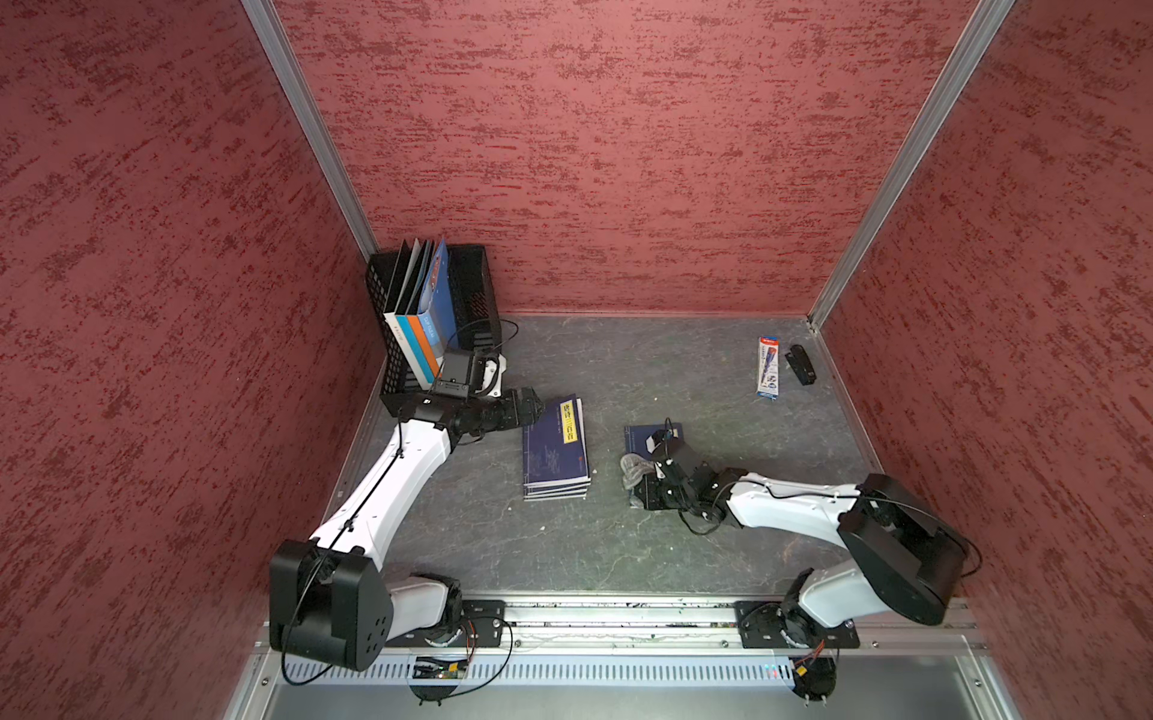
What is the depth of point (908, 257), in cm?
92.1
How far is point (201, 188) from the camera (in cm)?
62.5
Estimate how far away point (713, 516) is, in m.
0.646
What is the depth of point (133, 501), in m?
0.536
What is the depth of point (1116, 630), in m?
0.560
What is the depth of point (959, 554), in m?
0.460
